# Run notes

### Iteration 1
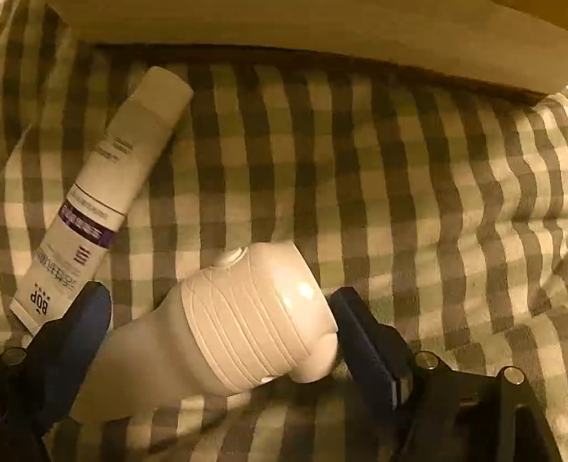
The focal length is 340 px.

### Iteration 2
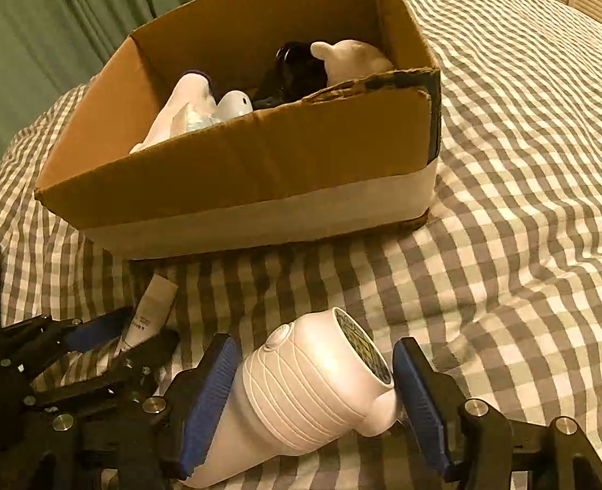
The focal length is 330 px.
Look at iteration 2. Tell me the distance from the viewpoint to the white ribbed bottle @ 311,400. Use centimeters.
Around 9.4 cm.

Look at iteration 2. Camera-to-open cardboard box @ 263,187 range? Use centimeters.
Around 14.0 cm.

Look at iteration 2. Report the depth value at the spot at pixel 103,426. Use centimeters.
Around 6.3 cm.

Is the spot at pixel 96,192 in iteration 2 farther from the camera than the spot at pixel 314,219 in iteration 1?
Yes.

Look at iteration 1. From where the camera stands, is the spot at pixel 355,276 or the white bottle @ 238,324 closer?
The white bottle @ 238,324.

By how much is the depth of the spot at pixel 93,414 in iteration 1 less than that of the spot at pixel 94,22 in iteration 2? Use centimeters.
134.4 cm.

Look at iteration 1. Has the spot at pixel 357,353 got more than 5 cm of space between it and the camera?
Yes.

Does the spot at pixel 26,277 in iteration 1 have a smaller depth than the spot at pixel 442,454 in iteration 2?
No.

